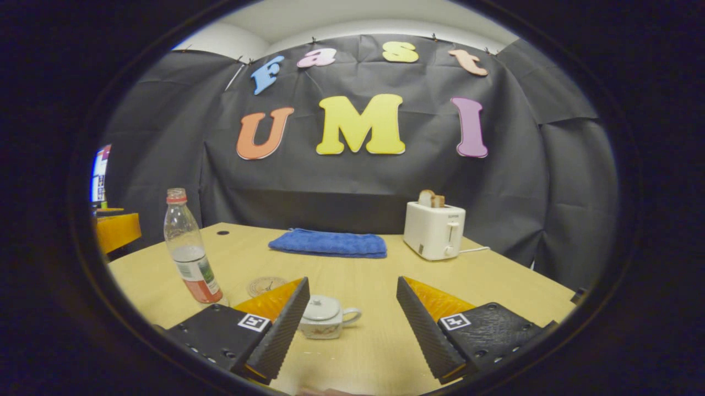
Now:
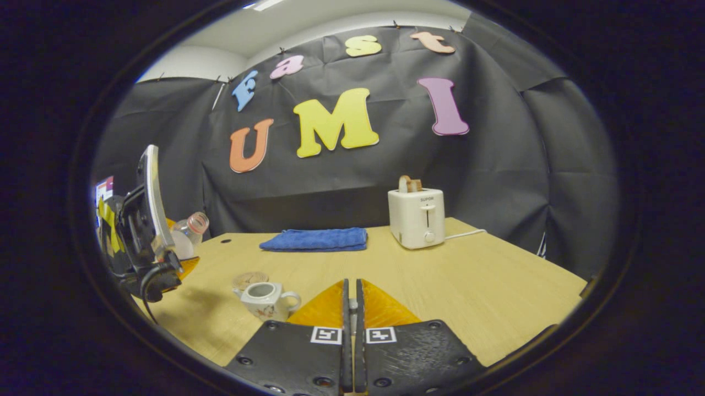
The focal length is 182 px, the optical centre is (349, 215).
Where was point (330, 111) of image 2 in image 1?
[359, 112]
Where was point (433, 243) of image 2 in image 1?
[449, 257]
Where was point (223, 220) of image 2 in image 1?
[218, 208]
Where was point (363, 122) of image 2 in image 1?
[392, 129]
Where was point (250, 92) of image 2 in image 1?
[272, 77]
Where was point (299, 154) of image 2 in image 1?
[319, 150]
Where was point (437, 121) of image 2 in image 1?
[461, 142]
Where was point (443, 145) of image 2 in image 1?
[462, 165]
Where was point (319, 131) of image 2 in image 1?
[344, 130]
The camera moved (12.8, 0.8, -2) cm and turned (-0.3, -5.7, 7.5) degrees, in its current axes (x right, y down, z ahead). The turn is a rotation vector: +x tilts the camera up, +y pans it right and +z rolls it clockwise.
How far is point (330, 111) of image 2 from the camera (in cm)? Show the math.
Same point in image 1: (359, 112)
Lens distortion: too large to triangulate
Estimated depth ≈ 70.1 cm
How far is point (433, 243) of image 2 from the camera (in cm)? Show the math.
Same point in image 1: (449, 257)
Lens distortion: too large to triangulate
Estimated depth ≈ 45.4 cm
